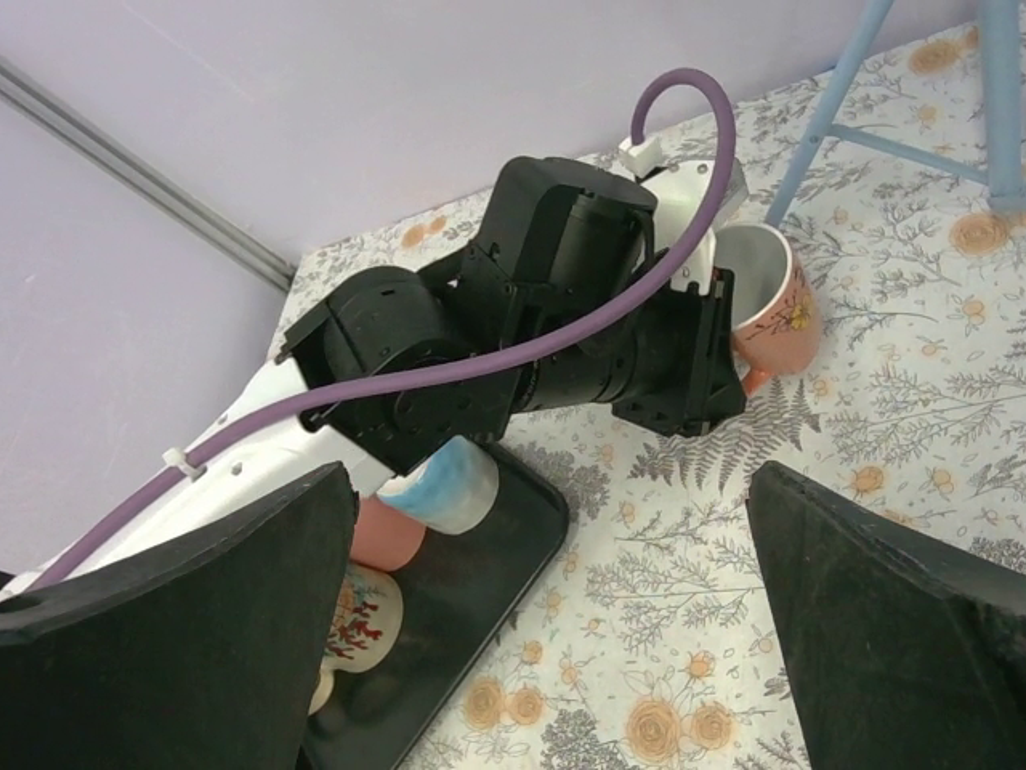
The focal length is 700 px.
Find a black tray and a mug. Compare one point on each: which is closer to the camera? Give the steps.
Black tray: at (468, 576), depth ≈ 61.5 cm
Mug: at (775, 320), depth ≈ 42.8 cm
Compare the depths: 42.8 < 61.5
Closer: mug
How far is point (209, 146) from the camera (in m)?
0.854
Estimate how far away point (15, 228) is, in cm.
77.2
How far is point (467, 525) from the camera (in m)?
0.634
